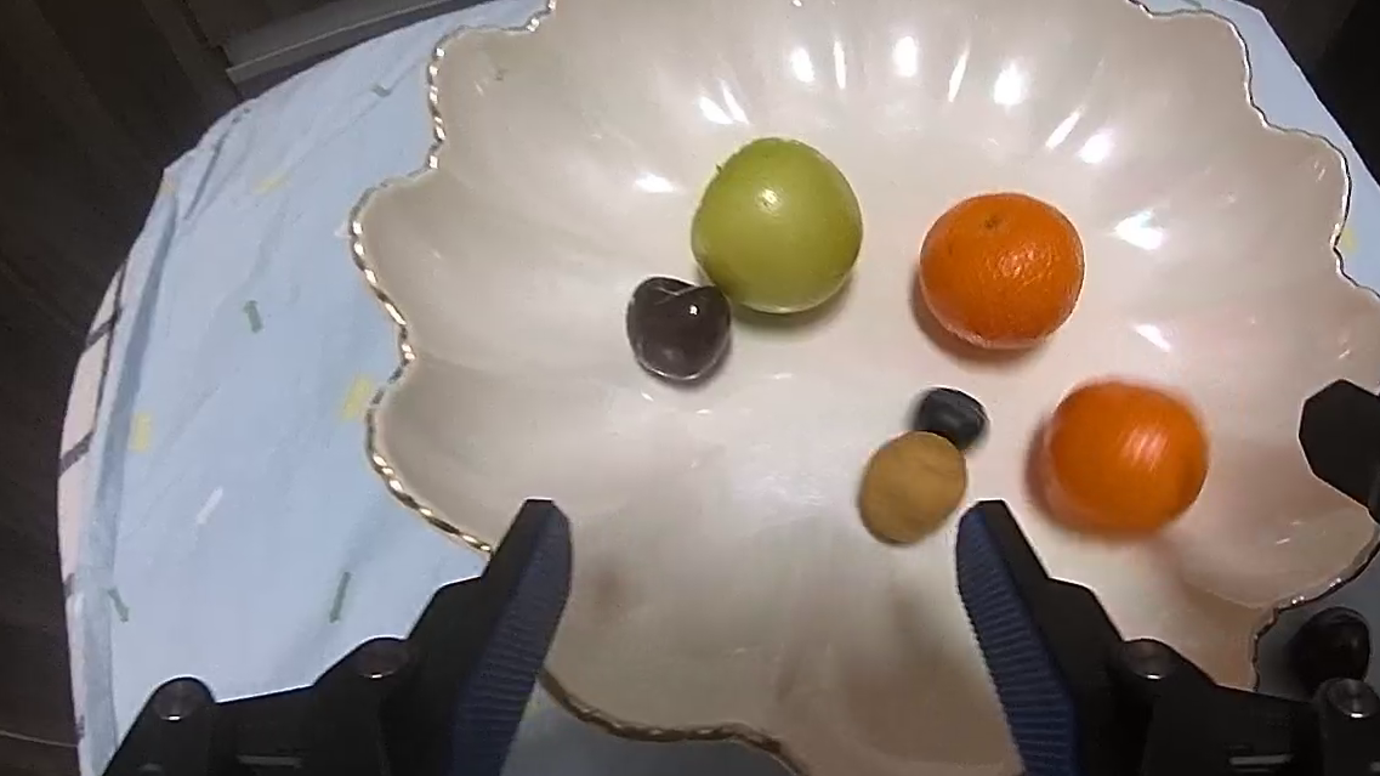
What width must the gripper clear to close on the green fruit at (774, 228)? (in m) About 0.046 m across.
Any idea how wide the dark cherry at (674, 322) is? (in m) Close to 0.028 m.
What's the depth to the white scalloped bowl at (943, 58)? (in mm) The white scalloped bowl at (943, 58) sits about 260 mm away.
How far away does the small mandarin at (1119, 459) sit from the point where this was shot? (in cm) It's 16.1 cm away.
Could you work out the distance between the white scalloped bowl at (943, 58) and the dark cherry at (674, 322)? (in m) Around 0.147 m, point to point.
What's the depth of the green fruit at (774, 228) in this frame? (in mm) About 193 mm from the camera.
